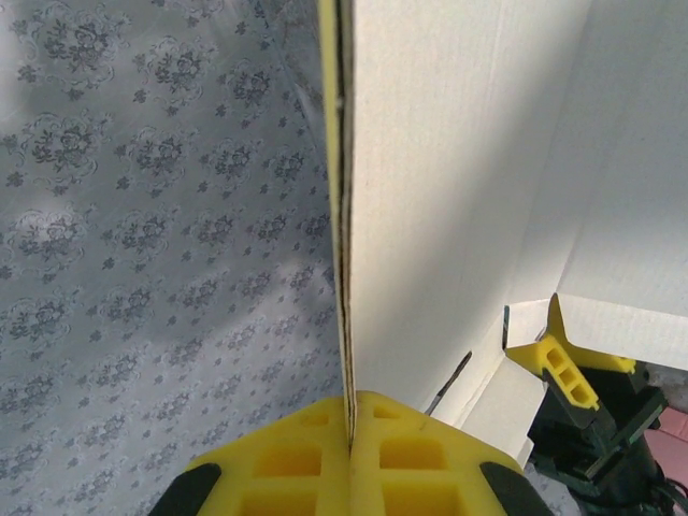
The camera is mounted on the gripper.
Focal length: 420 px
the spot at (298, 441) depth value: 7.4 centimetres
the spot at (654, 485) range from camera: 27.4 centimetres
which farther the spot at (587, 375) or the spot at (183, 314): the spot at (183, 314)
Distance (the spot at (654, 485), the spot at (183, 314)): 49.0 centimetres
the spot at (624, 416) camera distance: 26.2 centimetres
